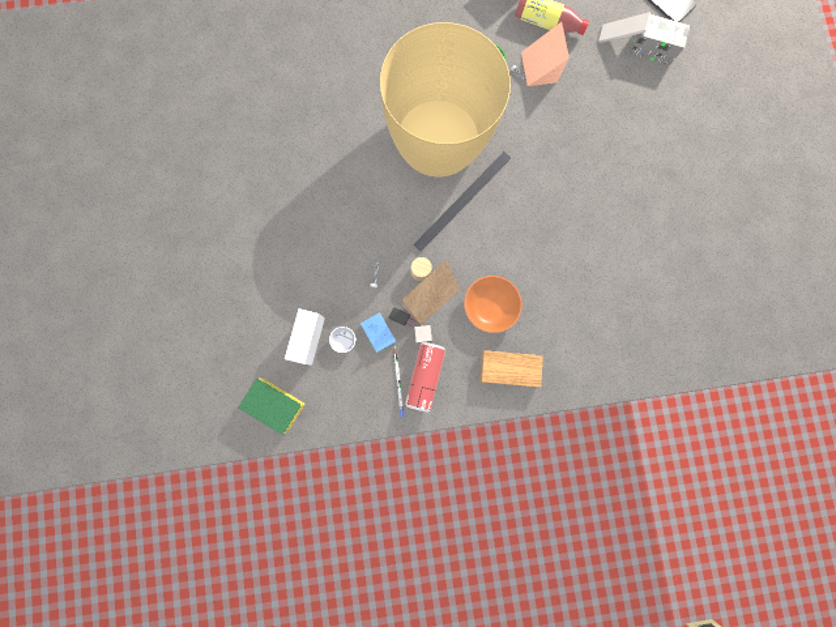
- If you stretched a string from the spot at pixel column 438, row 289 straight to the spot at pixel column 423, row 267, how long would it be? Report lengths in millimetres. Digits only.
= 56
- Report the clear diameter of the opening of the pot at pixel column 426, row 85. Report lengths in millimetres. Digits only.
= 233
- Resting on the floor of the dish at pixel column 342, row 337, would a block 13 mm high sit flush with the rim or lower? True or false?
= True.
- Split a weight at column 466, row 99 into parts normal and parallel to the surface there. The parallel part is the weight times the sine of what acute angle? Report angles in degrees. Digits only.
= 76
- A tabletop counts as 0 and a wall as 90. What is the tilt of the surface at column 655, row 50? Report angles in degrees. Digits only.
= 90
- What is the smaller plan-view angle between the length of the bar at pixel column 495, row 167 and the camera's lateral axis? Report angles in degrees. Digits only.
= 47
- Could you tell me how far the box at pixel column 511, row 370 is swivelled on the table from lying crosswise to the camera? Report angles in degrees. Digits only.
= 5
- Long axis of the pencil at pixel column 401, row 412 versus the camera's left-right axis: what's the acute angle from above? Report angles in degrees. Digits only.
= 83
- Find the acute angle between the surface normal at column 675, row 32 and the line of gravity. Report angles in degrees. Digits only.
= 0
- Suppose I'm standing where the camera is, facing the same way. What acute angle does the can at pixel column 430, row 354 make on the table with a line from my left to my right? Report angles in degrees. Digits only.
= 76
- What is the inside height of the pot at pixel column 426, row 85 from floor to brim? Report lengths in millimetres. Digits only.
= 206
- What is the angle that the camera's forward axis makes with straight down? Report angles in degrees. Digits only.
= 8
